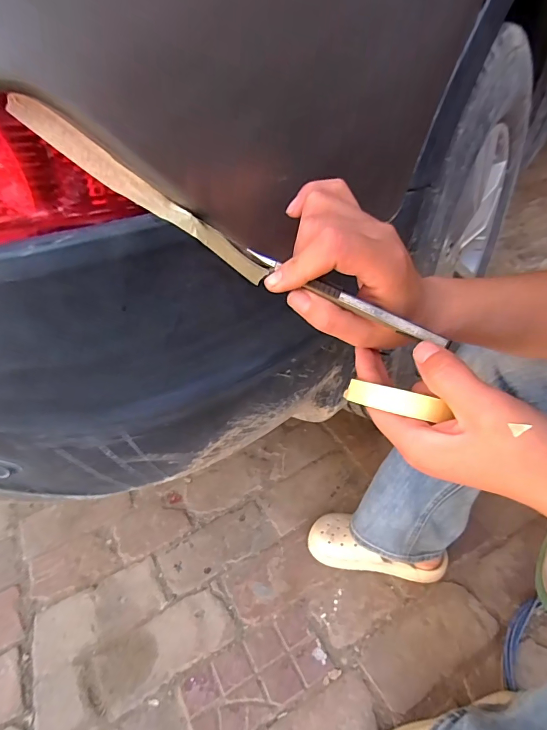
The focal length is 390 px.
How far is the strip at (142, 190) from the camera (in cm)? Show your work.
Edges: (7, 98), (265, 278)
Real size ≈ 18.4 cm
Size in the image = sqrt((265 - 7)^2 + (278 - 98)^2) = 315 px
Depth = focal length * real size / size in the image = 390 * 18.4 / 315 = 22.8 cm
